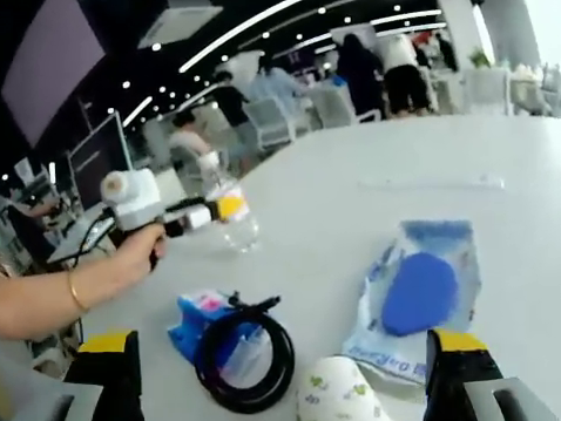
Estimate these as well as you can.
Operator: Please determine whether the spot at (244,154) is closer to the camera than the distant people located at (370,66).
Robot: no
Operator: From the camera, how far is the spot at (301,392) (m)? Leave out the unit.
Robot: 0.14
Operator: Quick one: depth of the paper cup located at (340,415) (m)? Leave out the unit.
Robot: 0.11
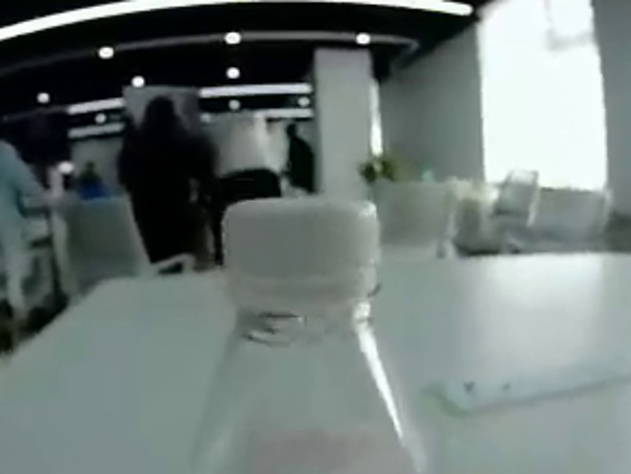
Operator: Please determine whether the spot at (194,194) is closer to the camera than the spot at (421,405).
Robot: no
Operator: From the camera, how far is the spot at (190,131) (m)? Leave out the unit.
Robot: 2.50
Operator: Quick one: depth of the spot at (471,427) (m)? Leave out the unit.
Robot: 0.31
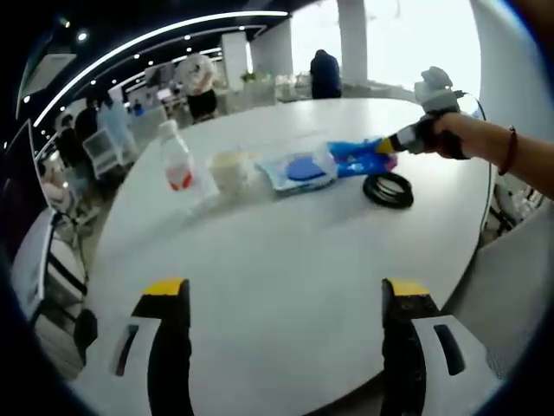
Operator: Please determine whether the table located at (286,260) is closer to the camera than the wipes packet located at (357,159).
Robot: yes
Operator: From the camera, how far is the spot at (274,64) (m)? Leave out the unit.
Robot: 4.07
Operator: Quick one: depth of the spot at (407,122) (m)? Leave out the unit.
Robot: 0.74
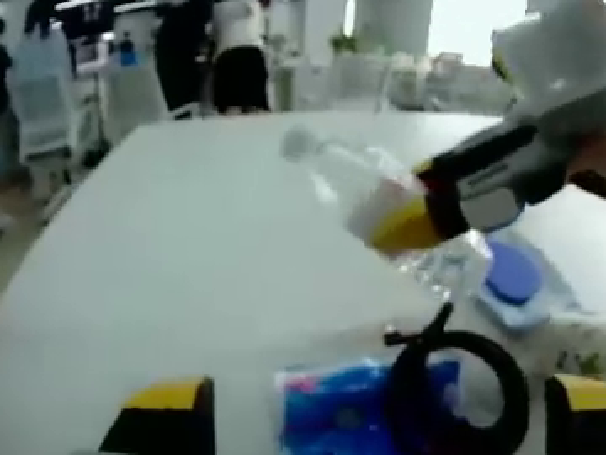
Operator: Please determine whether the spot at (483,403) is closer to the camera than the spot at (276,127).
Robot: yes
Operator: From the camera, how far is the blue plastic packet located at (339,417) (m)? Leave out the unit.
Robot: 0.21
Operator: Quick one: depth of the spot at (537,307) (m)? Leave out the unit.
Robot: 0.30
